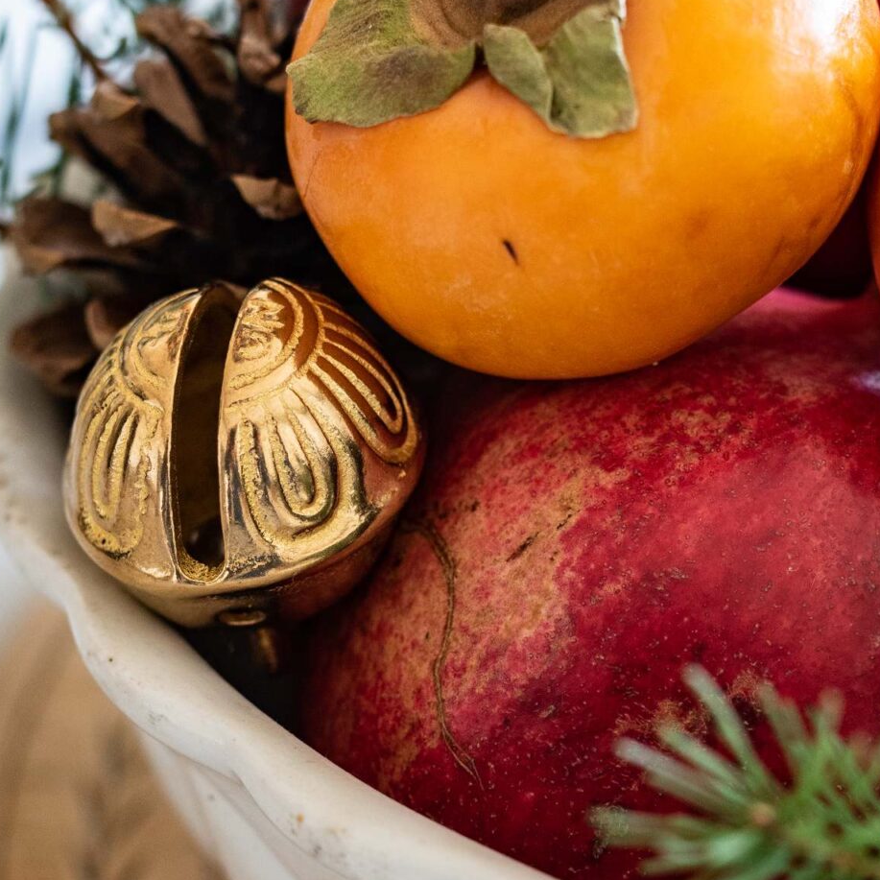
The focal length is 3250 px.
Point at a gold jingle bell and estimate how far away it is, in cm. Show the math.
Location: (239, 455)
Edge pixels: (86, 552), (386, 363)
Span in pixels = sqrt((386 - 86)^2 + (552 - 363)^2) = 355 px
True span: about 4.0 cm
Depth = focal length * true span / span in pixels = 3250 * 4.0 / 355 = 36.6 cm
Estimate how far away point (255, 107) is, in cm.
40.9
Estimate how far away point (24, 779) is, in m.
0.48
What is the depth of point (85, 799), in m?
0.48
